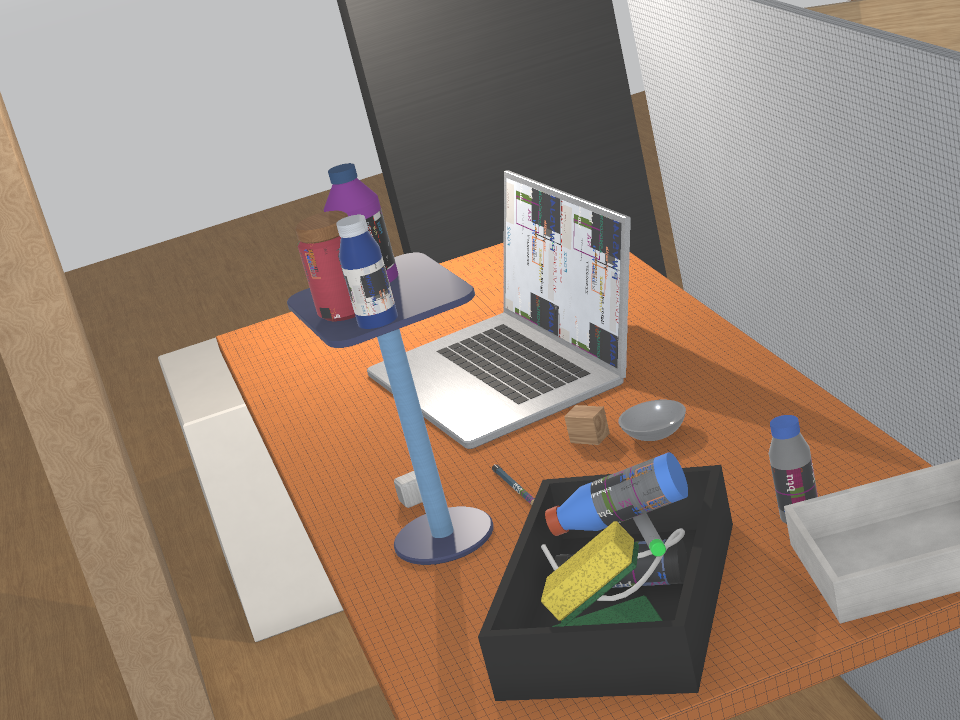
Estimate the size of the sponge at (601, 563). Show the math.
True size ~ 10.6 cm
Edge pixels: (548, 608), (632, 538)
Apparent size = sqrt((632 - 548)**2 + (608 - 538)**2) = 109 px
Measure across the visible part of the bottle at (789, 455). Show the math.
True size ~ 9.5 cm
Edge pixels: (783, 415), (797, 502)
Apparent size = sqrt((797 - 783)**2 + (502 - 415)**2) = 88 px
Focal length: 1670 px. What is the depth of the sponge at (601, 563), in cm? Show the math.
Distance from the camera = focal length * true size / apparent size = 1670 * 10.6 / 109 = 162.4 cm
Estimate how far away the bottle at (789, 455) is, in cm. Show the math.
Distance from the camera = focal length * true size / apparent size = 1670 * 9.5 / 88 = 180.3 cm
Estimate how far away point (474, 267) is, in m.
2.744
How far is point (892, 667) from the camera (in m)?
2.595
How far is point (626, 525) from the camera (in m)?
1.843
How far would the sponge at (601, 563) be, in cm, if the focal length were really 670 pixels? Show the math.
Distance from the camera = focal length * true size / apparent size = 670 * 10.6 / 109 = 65.2 cm
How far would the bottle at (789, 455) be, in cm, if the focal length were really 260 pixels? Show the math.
Distance from the camera = focal length * true size / apparent size = 260 * 9.5 / 88 = 28.1 cm
